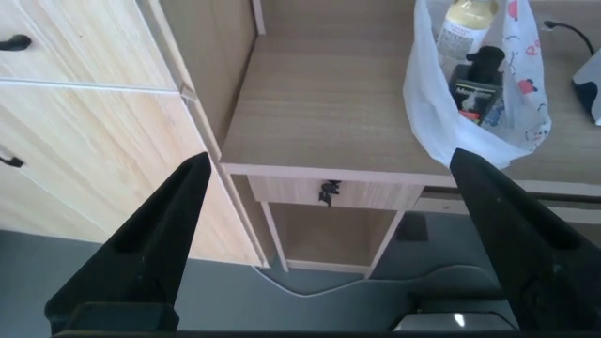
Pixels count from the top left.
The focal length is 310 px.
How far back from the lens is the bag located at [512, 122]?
It's about 0.472m away.
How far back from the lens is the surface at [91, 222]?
It's about 0.936m away.
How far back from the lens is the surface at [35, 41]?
It's about 0.369m away.
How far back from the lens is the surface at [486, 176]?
It's about 0.108m away.
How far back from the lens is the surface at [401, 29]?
It's about 0.661m away.
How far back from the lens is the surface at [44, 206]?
It's about 0.883m away.
